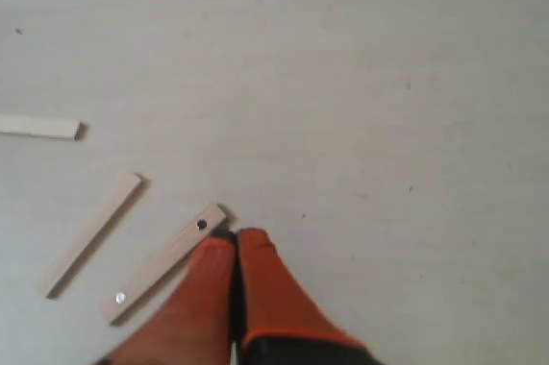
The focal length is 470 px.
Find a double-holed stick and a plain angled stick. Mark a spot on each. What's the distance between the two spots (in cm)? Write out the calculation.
Double-holed stick: pixel (164, 263), depth ≈ 34.4 cm
Plain angled stick: pixel (92, 235), depth ≈ 36.9 cm
Gap in the image plane ≈ 6.2 cm
Depth gap = 36.9 - 34.4 = 2.5 cm
Straight-line distance = sqrt(gap in the image plane^2 + depth gap^2) = sqrt(6.2^2 + 2.5^2) = 6.7 cm
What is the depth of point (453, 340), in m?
0.284
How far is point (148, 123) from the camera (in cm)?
41.6
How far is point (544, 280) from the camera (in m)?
0.288
